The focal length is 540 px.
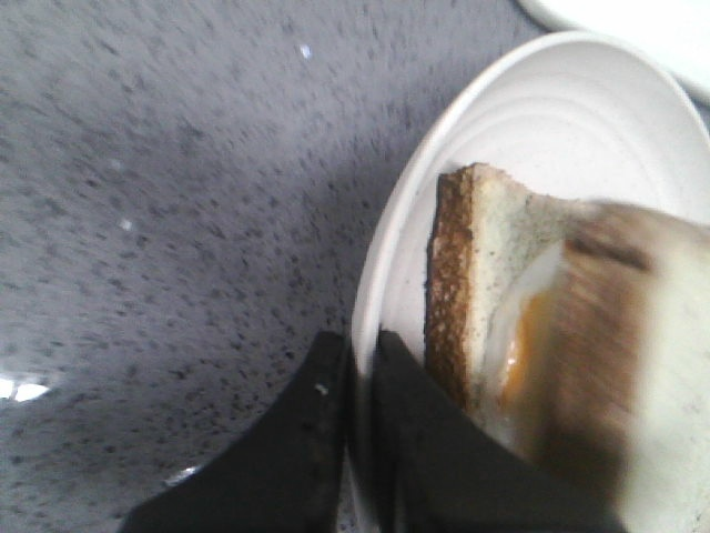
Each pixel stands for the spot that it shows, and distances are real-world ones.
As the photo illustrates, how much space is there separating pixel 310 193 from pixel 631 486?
0.394 feet

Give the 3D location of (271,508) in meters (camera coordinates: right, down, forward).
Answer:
(-0.009, 0.029, 0.060)

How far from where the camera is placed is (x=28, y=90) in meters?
0.15

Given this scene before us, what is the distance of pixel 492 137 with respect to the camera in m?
0.17

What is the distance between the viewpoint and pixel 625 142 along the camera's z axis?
19.5cm

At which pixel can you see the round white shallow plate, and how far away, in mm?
(555, 123), 178 mm

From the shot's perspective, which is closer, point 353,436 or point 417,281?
point 353,436

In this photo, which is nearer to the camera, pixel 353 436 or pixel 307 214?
pixel 353 436

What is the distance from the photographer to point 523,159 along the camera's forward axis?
17.8 cm

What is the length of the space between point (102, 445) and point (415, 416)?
11.0cm

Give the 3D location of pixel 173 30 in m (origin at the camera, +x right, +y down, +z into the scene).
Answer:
(-0.056, -0.065, 0.170)

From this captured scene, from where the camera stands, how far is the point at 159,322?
0.16m

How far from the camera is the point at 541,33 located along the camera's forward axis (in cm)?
22.6

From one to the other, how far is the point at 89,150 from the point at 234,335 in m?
0.07

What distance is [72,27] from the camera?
159 mm

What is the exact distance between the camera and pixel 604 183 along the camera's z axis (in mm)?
198

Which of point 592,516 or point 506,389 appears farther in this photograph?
point 506,389

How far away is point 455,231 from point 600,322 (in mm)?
41
